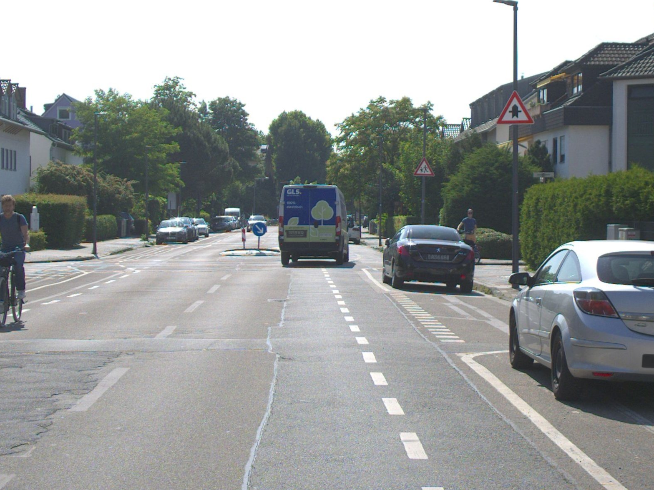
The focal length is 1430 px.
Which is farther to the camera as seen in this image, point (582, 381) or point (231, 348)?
point (231, 348)

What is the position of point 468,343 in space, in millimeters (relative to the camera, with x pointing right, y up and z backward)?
(1703, -1171, -17205)

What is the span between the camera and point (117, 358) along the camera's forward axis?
14888 millimetres

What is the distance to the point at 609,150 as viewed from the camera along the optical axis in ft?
207

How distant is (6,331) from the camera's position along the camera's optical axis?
18.5 metres

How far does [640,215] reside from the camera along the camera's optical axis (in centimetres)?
3325

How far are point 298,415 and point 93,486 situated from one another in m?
3.19

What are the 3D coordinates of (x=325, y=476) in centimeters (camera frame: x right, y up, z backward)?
(-1, -136, -844)

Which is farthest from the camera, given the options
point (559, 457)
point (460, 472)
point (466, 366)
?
point (466, 366)

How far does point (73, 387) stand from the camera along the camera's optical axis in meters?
12.4

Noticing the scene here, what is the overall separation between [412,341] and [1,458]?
351 inches

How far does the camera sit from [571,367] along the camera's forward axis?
40.1ft

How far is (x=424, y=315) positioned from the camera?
21.8m

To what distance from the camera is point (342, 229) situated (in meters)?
45.2

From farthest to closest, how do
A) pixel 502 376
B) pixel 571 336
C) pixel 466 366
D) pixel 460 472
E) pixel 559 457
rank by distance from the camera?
pixel 466 366 > pixel 502 376 > pixel 571 336 > pixel 559 457 > pixel 460 472

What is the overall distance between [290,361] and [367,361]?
81 centimetres

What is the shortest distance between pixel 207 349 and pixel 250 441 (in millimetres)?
6436

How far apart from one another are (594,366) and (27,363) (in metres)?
5.87

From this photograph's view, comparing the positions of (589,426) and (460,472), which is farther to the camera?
(589,426)

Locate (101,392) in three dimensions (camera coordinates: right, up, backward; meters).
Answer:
(-1.91, -1.24, -12.10)

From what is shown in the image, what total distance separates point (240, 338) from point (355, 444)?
7.69 meters

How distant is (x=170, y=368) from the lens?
1410cm

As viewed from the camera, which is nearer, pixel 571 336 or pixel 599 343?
pixel 599 343
